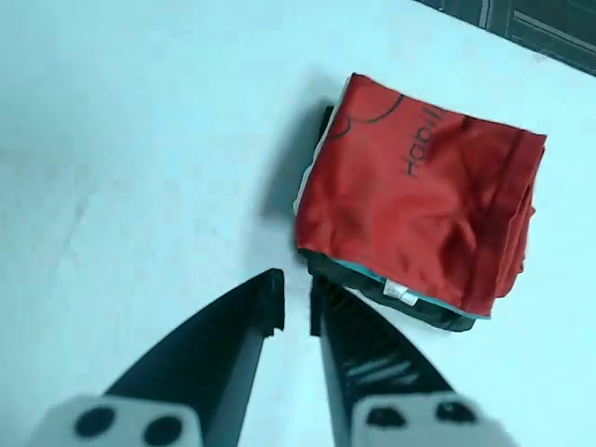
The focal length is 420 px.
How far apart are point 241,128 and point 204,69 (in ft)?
0.191

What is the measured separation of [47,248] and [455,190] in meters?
0.297

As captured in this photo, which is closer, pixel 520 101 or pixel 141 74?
pixel 141 74

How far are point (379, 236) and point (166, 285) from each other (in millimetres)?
161

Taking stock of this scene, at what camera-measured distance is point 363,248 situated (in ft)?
0.914

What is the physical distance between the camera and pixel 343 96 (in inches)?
12.47

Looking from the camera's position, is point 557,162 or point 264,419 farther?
point 557,162

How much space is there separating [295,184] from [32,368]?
22.9cm

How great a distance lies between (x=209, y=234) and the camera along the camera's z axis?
0.326m

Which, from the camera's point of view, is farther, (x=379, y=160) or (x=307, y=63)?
(x=307, y=63)

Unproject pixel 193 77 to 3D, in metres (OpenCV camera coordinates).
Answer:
(-0.094, -0.120, 0.346)

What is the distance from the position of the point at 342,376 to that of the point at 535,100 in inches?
16.85

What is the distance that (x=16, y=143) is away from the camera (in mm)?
307

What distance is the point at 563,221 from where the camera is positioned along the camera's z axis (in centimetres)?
40.3

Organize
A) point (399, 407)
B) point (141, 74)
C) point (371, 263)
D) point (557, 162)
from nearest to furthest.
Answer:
point (399, 407)
point (371, 263)
point (141, 74)
point (557, 162)

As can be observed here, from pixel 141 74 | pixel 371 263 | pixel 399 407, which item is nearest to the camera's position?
pixel 399 407

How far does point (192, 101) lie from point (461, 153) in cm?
21.6

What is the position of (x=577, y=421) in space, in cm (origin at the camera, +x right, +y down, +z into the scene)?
(23.9, 17.5, 37.0)

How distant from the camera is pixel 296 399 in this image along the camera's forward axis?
320 mm

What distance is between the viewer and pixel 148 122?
332 millimetres

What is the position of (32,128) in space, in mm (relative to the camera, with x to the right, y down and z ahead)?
(-204, -71, 312)

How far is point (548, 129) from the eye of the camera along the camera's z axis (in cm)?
41.8

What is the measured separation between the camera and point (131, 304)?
306 millimetres
